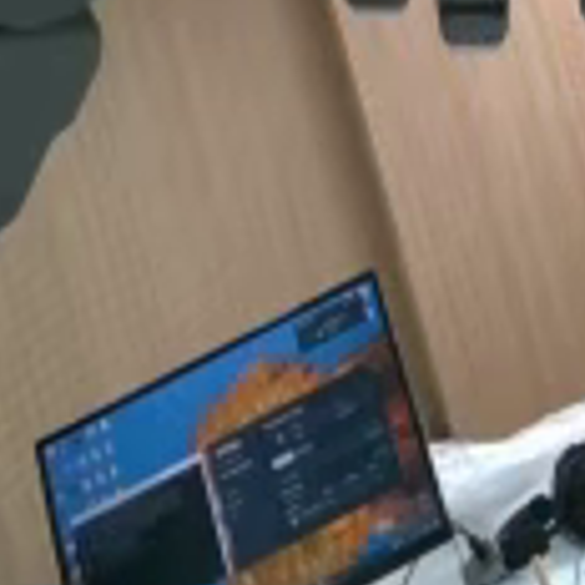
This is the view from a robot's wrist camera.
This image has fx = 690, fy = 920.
**Question:** What depth would a depth sensor at the camera report for the spot at (279, 214)?
A) 2.85 m
B) 4.35 m
**Answer:** A)

**Question:** dist the spot at (537, 68) to the spot at (224, 224)?
A) 1.36 m
B) 2.25 m
**Answer:** A)

**Question:** Work out how far the spot at (47, 405) is from the camera's viewpoint.
A) 9.94 m
B) 4.24 m
C) 6.49 m
D) 2.77 m
**Answer:** D)

**Question:** between the spot at (158, 279) and the spot at (274, 486) which is further from camera
A) the spot at (158, 279)
B) the spot at (274, 486)
**Answer:** A)

**Question:** which is nearer, the spot at (547, 426) or the spot at (224, 224)
A) the spot at (547, 426)
B) the spot at (224, 224)
**Answer:** A)

**Question:** Guess how far the spot at (537, 68) is from the lens.
A) 2.69 m
B) 1.51 m
**Answer:** A)

